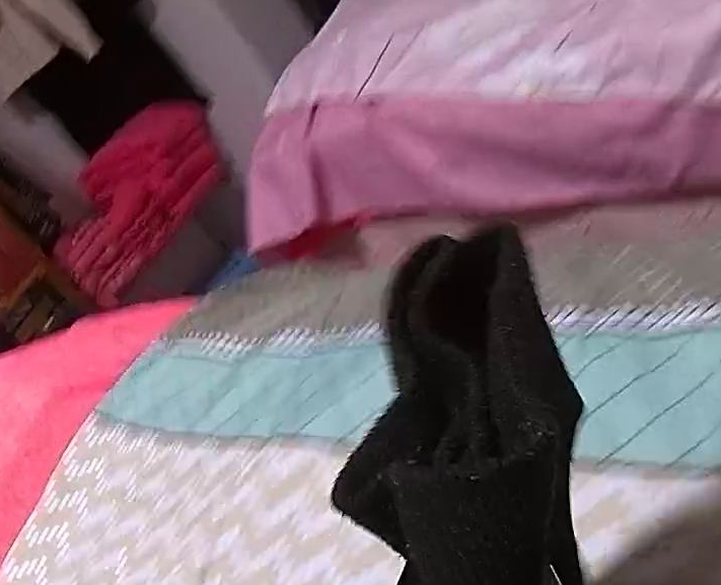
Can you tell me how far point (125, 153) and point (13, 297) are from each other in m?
0.489

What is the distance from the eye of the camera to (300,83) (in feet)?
3.787

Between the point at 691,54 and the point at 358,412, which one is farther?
the point at 691,54

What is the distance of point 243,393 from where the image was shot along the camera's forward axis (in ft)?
1.876

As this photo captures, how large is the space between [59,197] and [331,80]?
120.9 centimetres

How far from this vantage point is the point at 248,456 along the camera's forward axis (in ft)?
1.684

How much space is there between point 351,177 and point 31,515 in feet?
2.165

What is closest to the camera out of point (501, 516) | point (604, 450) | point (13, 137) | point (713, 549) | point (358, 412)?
point (501, 516)

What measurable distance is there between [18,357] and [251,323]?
1.061 ft

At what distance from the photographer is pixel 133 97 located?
6.645 ft

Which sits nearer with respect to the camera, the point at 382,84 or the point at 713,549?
the point at 713,549

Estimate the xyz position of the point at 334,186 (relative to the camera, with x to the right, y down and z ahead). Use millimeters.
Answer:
(-40, -156, 1113)

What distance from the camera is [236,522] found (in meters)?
0.475

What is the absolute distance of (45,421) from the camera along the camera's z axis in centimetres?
67.1

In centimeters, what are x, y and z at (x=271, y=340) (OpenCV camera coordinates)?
(-7.1, 3.6, 60.2)

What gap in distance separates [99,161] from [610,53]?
1580 millimetres

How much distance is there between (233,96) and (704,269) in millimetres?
1813

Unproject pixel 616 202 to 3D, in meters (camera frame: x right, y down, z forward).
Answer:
(0.302, -0.114, 0.879)

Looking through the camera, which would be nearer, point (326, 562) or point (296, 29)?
point (326, 562)

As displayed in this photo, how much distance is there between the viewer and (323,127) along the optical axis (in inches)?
42.90

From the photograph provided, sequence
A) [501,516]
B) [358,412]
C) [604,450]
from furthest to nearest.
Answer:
[358,412] > [604,450] > [501,516]

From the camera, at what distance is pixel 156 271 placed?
6.917 feet

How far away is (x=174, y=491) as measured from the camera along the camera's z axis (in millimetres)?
542
